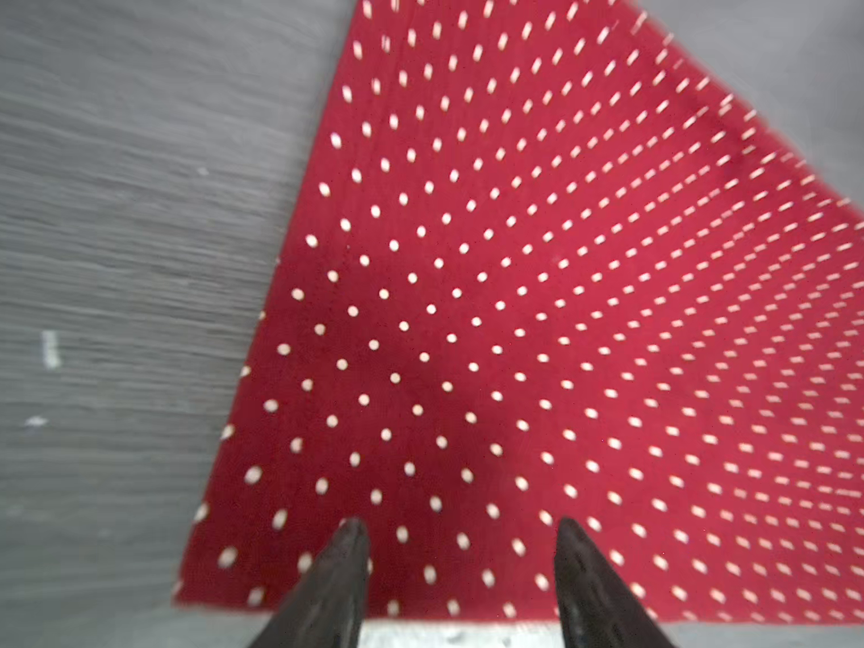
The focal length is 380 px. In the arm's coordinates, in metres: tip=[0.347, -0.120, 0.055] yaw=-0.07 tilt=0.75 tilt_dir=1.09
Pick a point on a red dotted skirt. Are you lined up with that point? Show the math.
Red dotted skirt: at (546, 324)
Where the gripper would land, going straight down: (416, 515)
Error right in the image ≈ 0.054 m
Error up in the image ≈ 0.063 m
Image right, in the arm's axes = (cos(yaw), sin(yaw)) = (cos(-0.07), sin(-0.07)) = (0.998, -0.070)
Image up, in the arm's axes = (-sin(yaw), cos(yaw)) = (0.070, 0.998)
Move = error right * image right + error up * image up = 0.054 * (0.998, -0.070) + 0.063 * (0.070, 0.998) = (0.058, 0.059) m
Goal = tip + move = (0.347, -0.120) + (0.058, 0.059) = (0.405, -0.061) m
Length of the move = sqrt(0.058^2 + 0.059^2) = 0.083 m
Lined up (within 0.02 m)? 0.083 >= 0.02, so no
